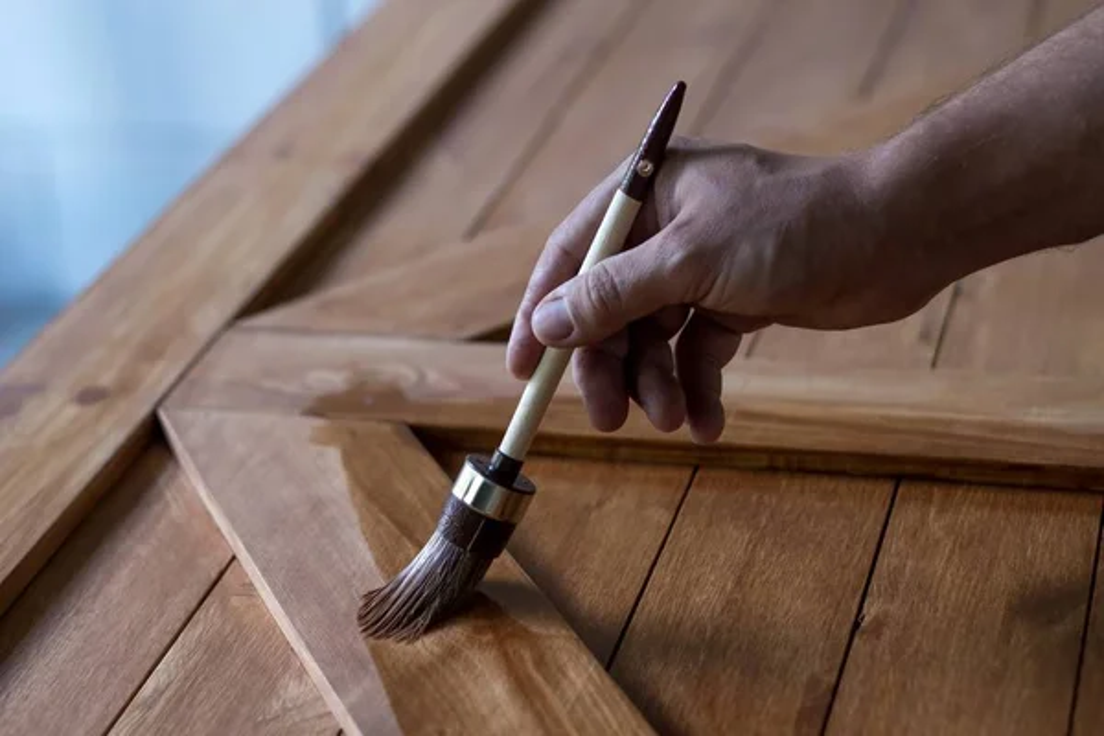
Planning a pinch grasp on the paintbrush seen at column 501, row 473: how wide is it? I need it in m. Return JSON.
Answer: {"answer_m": 0.030}
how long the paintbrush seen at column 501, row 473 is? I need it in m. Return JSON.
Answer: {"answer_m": 0.250}
